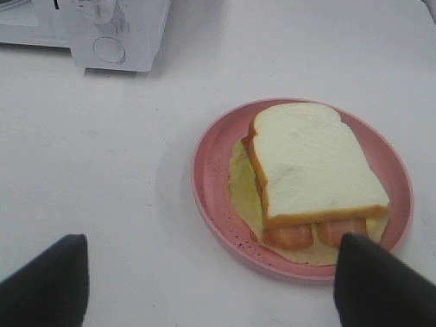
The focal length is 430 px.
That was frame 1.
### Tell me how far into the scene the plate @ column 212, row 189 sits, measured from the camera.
0.425 metres

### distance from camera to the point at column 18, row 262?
0.380 metres

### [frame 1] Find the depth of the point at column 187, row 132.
0.482 metres

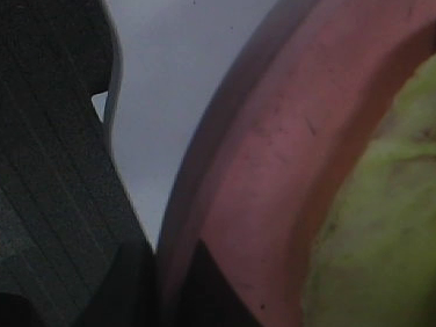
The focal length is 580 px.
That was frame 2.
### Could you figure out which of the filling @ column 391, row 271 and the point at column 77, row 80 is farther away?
The point at column 77, row 80

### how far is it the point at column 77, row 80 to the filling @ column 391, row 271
1.013 metres

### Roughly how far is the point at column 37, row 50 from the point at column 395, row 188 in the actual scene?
0.994 metres

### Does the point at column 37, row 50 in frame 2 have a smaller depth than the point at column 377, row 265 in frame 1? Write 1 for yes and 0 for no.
0

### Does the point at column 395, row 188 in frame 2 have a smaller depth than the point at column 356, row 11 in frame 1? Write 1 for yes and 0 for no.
1

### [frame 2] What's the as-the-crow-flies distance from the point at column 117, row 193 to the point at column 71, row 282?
0.243 metres

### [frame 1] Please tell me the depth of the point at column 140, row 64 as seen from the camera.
0.508 metres

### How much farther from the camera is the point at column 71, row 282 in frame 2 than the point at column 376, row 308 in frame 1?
1.194 metres

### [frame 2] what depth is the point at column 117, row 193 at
1.226 metres

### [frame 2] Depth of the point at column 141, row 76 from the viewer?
0.261 metres

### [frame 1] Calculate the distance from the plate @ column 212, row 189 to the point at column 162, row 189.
0.052 metres

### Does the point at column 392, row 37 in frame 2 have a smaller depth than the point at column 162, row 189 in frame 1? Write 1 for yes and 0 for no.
1

